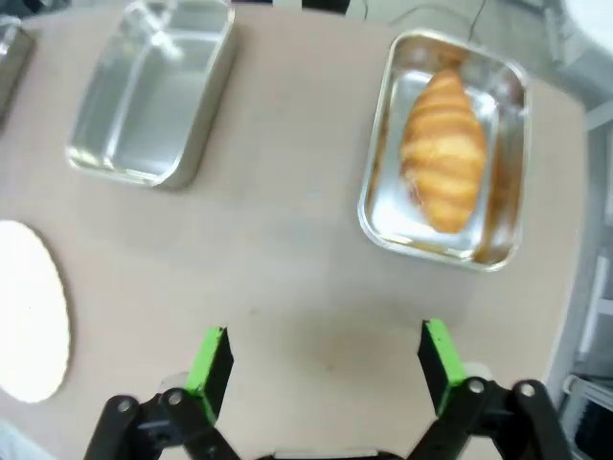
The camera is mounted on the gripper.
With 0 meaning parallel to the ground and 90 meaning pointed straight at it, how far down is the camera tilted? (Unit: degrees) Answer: 85°.
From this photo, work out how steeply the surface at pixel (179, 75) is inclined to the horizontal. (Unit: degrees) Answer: 1°.
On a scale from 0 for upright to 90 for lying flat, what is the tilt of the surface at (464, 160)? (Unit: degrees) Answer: 71°.
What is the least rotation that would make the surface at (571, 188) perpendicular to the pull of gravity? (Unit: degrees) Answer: 0°.
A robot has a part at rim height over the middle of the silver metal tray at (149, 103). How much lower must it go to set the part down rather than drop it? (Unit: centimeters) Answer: 5.3 cm.
